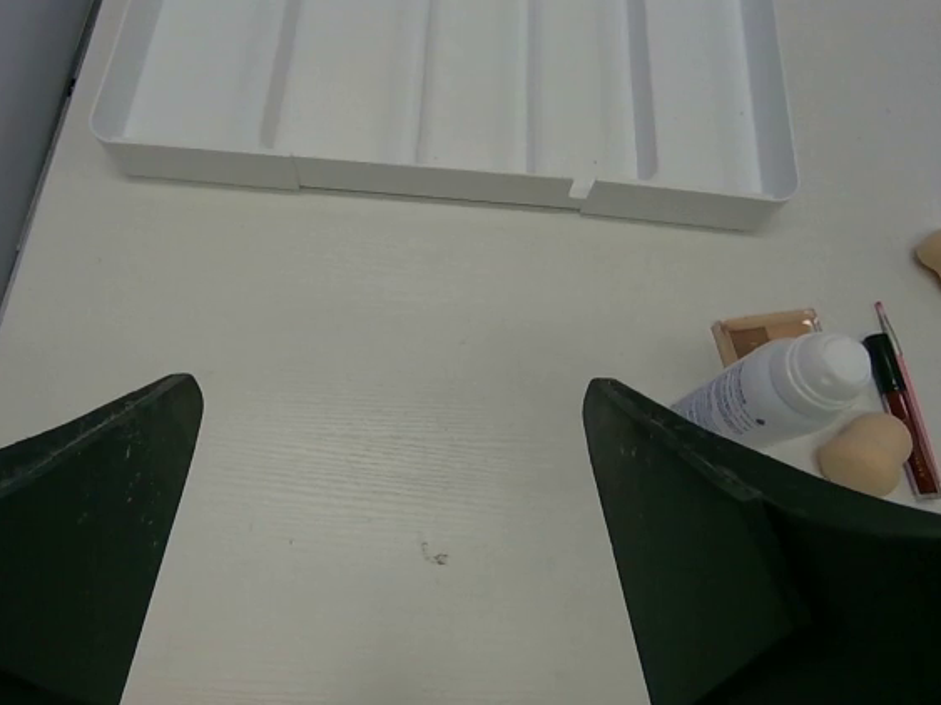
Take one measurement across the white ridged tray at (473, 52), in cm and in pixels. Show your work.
Physical size ≈ 47.2 cm
Edges: (119, 34), (781, 72)
Size in the image = √((781 − 119)² + (72 − 34)²) = 663 px
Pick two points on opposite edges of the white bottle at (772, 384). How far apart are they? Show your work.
Physical size ≈ 3.9 cm
Edges: (753, 353), (803, 434)
Size in the image = √((803 − 753)² + (434 − 353)²) = 95 px
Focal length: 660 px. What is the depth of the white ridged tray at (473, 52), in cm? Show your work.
Depth = focal length × physical size ÷ size in the image = 660 × 47.2 ÷ 663 = 47.0 cm
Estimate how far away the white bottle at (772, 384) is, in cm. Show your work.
Depth = focal length × physical size ÷ size in the image = 660 × 3.9 ÷ 95 = 27.1 cm
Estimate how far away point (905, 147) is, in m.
0.472
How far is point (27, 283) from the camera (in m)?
0.417
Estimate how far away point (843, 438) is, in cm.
37.6
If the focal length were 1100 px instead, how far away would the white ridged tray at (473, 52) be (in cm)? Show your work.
Depth = focal length × physical size ÷ size in the image = 1100 × 47.2 ÷ 663 = 78.3 cm
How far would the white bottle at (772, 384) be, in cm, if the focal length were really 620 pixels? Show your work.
Depth = focal length × physical size ÷ size in the image = 620 × 3.9 ÷ 95 = 25.5 cm
